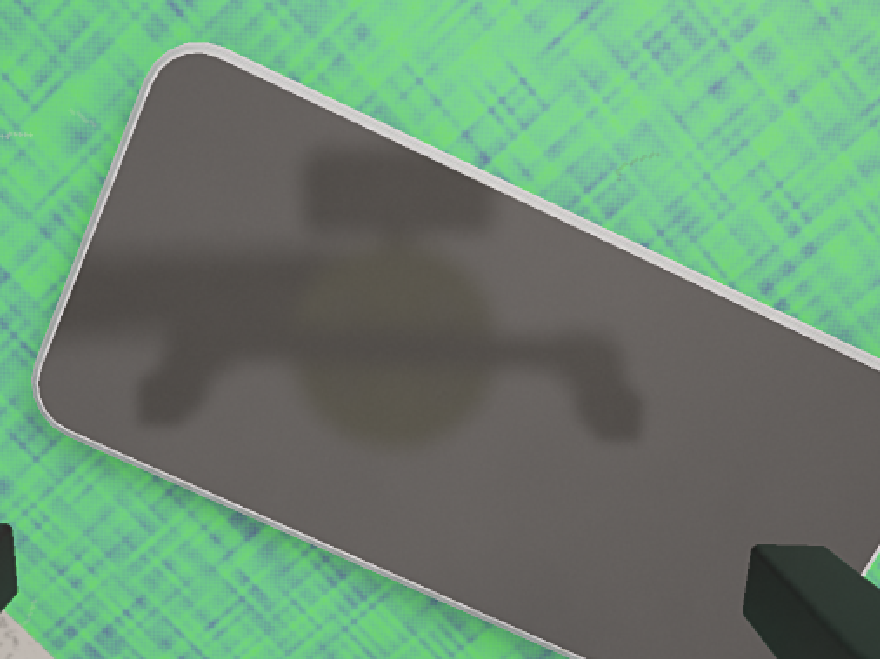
Do the fingers need to come up or go down in the wrist cam's view to aim at the phone at (466, 383)?
Answer: Up.
How far must you still advance to be level with the phone at (466, 383)?
Answer: 4.1 cm.
In which direction and by how much should the end effector translate sideways to align with the phone at (466, 383)?
Answer: 1.5 cm right.
Check whether pixel (613, 213) lies right of the TCP. (yes/no)
Answer: Yes.
How far must you still advance to be level with pixel (613, 213)?
Answer: 5.0 cm.
